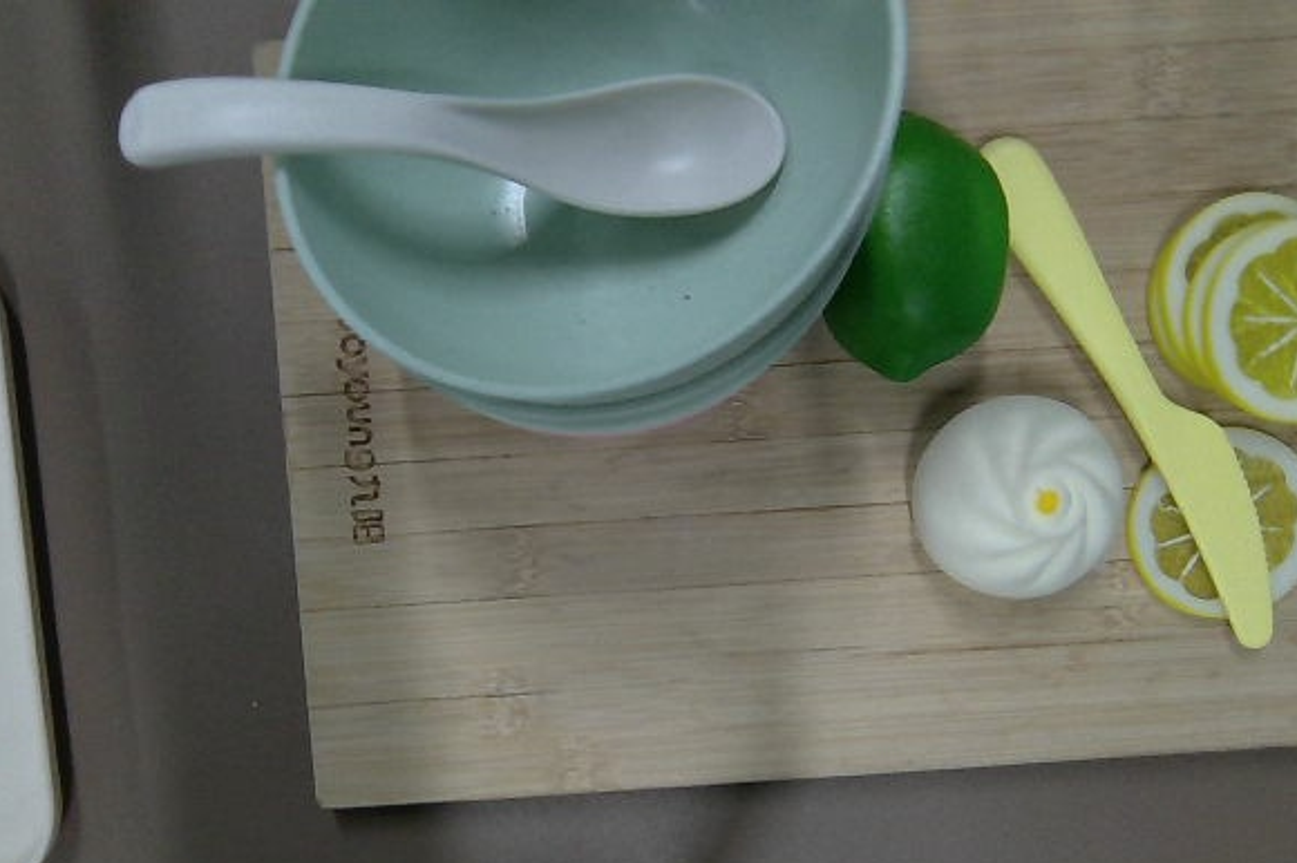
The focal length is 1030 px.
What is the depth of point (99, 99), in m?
0.33
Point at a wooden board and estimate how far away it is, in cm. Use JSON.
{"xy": [687, 647], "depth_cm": 32.6}
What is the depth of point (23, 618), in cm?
34.2
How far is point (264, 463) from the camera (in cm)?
33.9
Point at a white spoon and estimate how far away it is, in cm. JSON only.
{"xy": [464, 130], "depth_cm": 22.9}
